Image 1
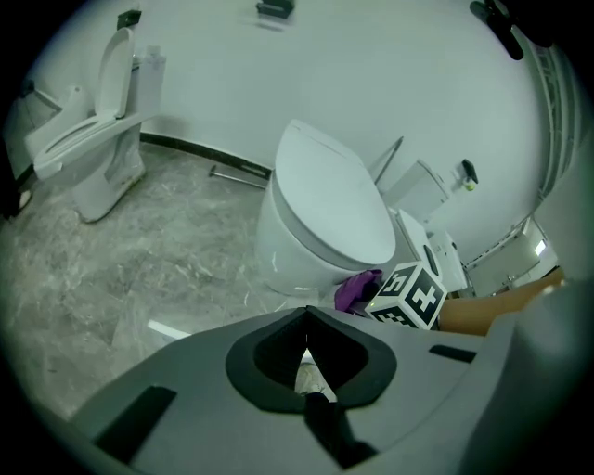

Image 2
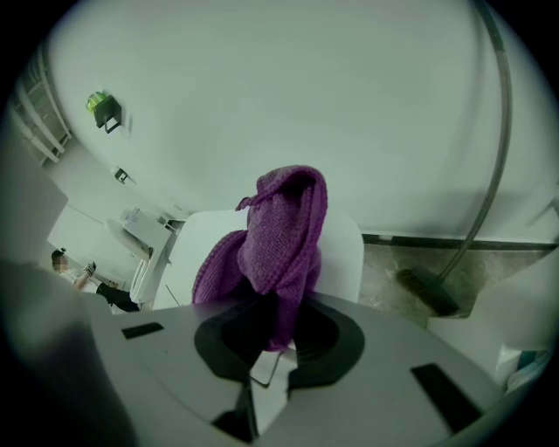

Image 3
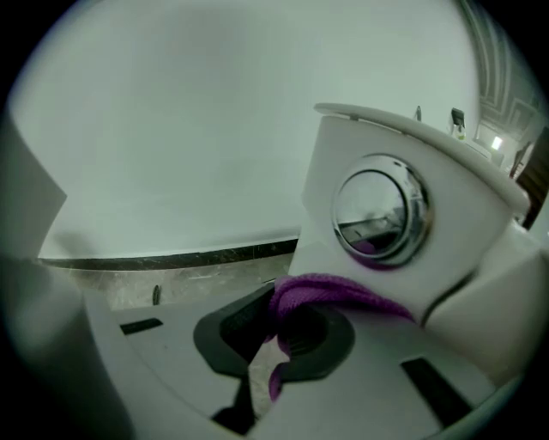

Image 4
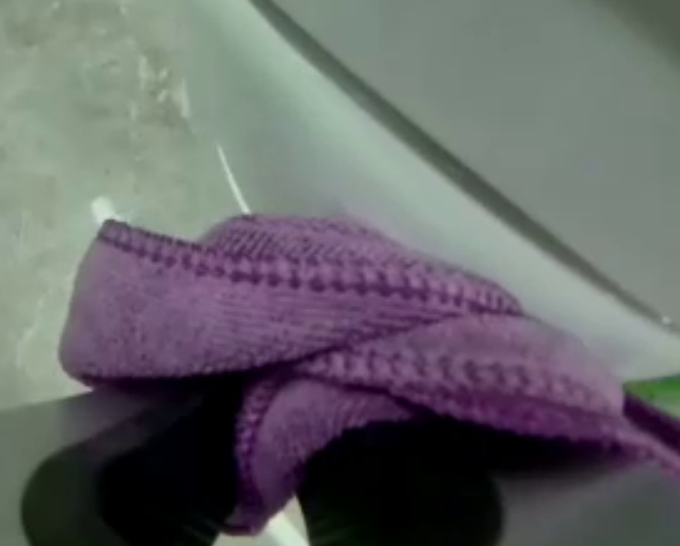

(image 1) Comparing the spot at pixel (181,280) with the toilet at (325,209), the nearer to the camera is the toilet at (325,209).
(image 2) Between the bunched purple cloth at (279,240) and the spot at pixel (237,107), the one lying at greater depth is the spot at pixel (237,107).
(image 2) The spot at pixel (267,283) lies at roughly 78 mm from the camera.
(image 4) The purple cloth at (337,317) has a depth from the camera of 84 mm.
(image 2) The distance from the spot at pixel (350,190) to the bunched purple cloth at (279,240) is 366 mm.
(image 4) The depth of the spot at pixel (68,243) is 424 mm.
